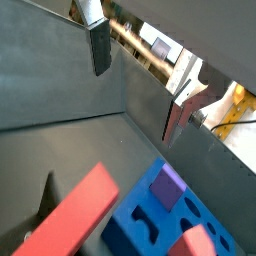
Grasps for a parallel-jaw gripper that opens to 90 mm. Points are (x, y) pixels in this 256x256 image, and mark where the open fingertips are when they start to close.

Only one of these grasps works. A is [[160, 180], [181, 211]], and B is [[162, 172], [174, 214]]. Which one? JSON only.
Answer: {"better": "B", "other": "finger_hits_object"}

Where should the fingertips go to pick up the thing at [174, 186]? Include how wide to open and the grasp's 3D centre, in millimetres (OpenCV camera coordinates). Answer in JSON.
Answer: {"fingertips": [[152, 175], [177, 207]], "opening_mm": 66, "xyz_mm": [81, 96, 317]}

